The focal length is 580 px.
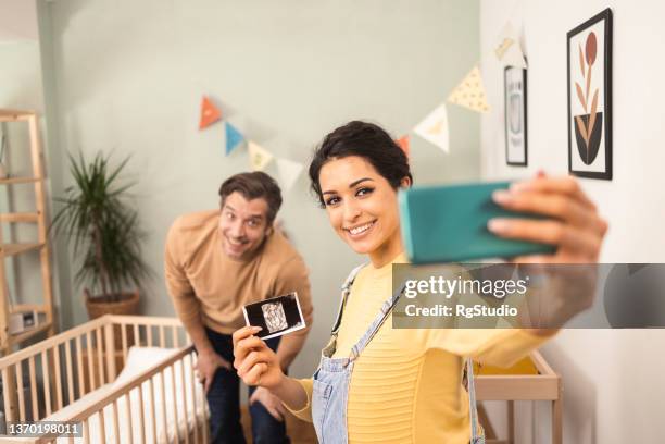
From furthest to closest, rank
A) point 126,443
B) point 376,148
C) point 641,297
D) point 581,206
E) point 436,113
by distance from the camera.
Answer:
point 436,113
point 126,443
point 641,297
point 376,148
point 581,206

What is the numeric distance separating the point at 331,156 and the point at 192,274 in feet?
4.23

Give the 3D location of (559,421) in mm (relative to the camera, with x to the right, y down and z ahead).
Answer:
(660, 581, 1692)

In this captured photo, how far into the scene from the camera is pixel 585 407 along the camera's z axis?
1.69m

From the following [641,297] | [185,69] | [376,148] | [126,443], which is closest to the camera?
[376,148]

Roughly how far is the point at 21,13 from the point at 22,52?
406 millimetres

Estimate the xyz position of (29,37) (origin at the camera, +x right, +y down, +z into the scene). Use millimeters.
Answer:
(-1576, -959, 3025)

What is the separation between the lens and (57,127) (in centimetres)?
350

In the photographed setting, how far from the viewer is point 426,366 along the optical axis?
3.00 ft

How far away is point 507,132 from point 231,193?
50.8 inches

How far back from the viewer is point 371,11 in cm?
327

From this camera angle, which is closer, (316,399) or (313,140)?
(316,399)

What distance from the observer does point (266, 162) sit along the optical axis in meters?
3.32

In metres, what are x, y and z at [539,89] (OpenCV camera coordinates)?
(0.73, -0.47, 2.06)

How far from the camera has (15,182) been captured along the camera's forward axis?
3031 mm

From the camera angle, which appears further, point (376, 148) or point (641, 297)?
point (641, 297)

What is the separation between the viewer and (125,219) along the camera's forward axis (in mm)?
3471

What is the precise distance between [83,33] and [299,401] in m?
3.05

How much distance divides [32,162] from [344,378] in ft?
9.90

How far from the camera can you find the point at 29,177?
3250 mm

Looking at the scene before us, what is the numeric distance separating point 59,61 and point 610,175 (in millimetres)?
3206

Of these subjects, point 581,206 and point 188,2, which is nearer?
point 581,206

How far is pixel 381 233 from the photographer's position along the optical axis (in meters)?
1.01
